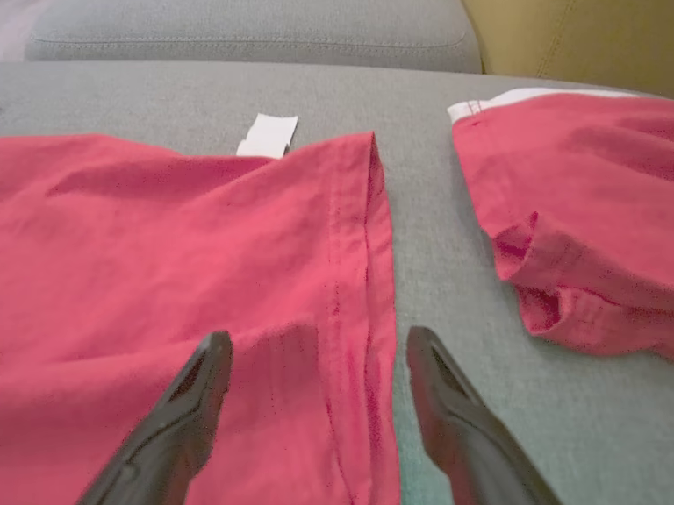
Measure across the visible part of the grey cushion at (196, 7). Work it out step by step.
Physical span: about 49.9 cm
Edge pixels: (51, 4), (465, 15)
Span in pixels = sqrt((465 - 51)^2 + (15 - 4)^2) = 414 px
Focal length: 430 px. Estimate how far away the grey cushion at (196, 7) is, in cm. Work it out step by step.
Distance = focal length * physical span / span in pixels = 430 * 49.9 / 414 = 51.8 cm
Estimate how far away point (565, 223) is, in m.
0.166
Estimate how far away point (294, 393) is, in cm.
14.0
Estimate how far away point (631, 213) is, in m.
0.166
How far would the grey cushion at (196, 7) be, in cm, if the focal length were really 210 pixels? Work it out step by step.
Distance = focal length * physical span / span in pixels = 210 * 49.9 / 414 = 25.3 cm
